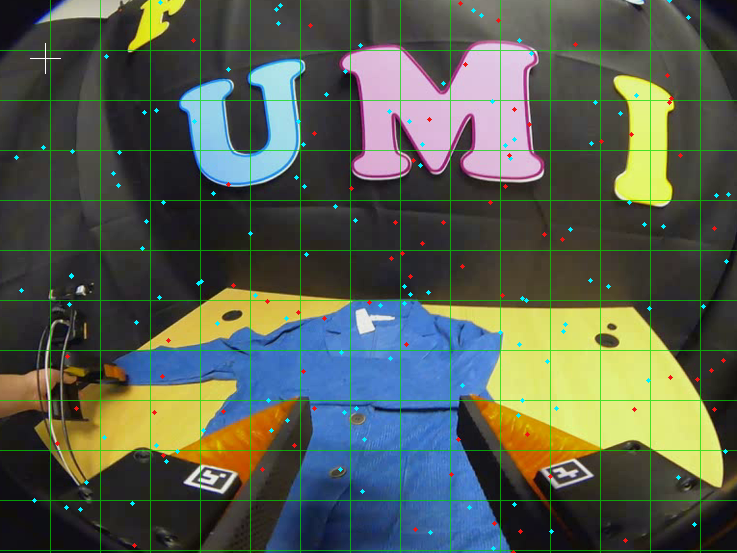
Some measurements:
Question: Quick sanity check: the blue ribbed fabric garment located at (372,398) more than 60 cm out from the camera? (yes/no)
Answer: No.

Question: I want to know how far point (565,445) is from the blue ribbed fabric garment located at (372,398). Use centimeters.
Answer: Around 35.3 cm.

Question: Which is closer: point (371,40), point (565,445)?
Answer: Point (565,445).

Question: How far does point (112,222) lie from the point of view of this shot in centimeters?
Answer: Around 69.7 cm.

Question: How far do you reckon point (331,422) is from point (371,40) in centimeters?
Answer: Around 72.8 cm.

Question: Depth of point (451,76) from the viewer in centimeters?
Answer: Around 42.5 cm.

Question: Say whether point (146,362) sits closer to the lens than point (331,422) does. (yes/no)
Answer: No.

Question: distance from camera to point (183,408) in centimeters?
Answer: Around 39.8 cm.

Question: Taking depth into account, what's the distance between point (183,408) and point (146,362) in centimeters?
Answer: Around 20.1 cm.

